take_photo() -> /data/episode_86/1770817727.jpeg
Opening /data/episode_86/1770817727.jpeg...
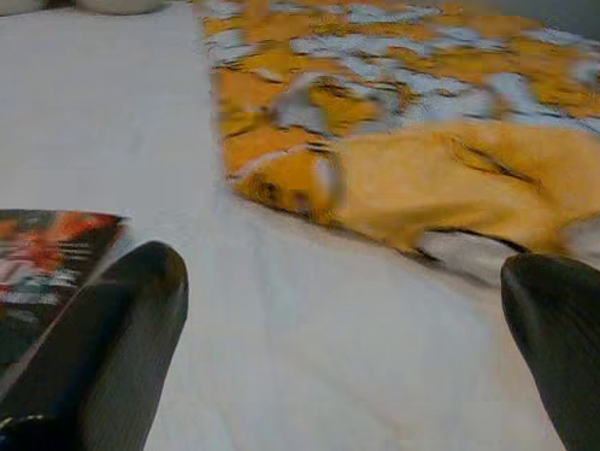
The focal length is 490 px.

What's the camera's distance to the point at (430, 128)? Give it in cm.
I'd say 43.9 cm.
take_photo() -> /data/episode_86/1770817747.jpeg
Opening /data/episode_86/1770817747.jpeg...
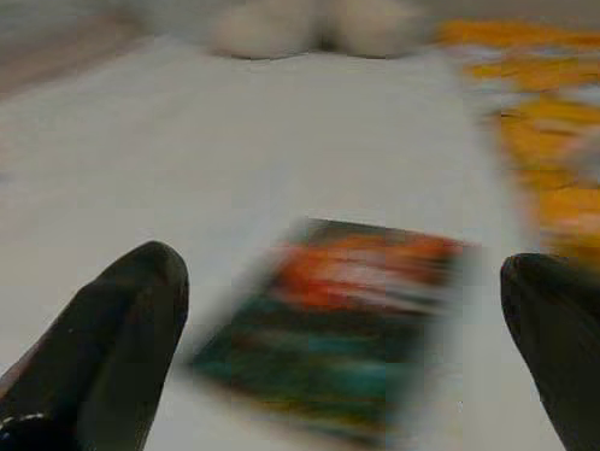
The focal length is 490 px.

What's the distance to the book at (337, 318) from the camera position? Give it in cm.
About 30.4 cm.
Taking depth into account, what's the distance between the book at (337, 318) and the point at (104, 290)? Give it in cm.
roughly 23.8 cm
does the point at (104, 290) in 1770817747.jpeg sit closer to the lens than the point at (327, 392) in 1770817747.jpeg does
yes
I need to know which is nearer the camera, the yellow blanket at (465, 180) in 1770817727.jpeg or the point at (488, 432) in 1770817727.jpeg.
The point at (488, 432) in 1770817727.jpeg is nearer the lens.
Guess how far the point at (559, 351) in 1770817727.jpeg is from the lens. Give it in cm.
Roughly 8.1 cm.
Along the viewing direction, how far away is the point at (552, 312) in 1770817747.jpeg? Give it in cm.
Around 8.2 cm.
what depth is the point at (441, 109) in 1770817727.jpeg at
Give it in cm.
Roughly 57.8 cm from the viewpoint.
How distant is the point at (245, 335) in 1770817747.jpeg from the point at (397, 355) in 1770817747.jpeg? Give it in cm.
It comes to 9.3 cm.
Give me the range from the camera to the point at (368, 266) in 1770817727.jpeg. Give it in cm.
The depth is 34.9 cm.
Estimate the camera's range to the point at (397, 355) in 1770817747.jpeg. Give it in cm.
It's 27.3 cm away.
